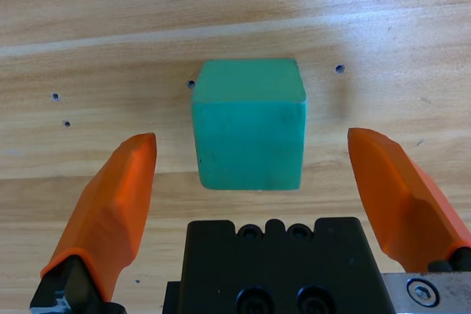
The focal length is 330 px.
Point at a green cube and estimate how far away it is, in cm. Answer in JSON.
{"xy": [250, 123], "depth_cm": 11.5}
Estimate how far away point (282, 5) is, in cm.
13.4
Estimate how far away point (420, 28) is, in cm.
13.4
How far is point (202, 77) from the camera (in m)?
0.131
